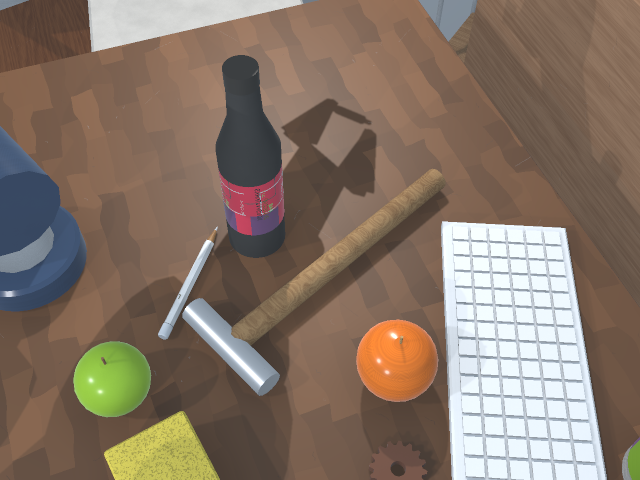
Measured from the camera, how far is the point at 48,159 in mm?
853

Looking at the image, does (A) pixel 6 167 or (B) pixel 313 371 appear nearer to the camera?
(A) pixel 6 167

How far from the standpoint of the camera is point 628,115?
2.926 feet

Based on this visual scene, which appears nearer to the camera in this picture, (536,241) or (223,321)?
(223,321)

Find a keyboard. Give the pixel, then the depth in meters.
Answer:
[516,357], 0.693 meters

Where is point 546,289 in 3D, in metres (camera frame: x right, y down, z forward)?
(0.224, 0.049, 0.737)

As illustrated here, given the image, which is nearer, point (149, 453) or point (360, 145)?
point (149, 453)

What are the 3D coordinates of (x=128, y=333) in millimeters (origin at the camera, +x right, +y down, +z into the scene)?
(-186, 91, 723)

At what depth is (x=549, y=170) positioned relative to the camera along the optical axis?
3.592 ft

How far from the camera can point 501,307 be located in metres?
0.724

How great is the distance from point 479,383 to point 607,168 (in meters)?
0.423

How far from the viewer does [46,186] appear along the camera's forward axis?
65.2 centimetres

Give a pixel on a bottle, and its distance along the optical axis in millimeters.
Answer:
[249, 164], 661 millimeters

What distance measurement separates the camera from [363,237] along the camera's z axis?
2.502 ft

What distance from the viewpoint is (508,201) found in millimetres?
823

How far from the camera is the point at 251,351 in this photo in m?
0.686

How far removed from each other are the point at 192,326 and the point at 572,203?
24.03 inches

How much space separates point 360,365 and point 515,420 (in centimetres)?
14.5

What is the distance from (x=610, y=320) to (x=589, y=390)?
0.302ft
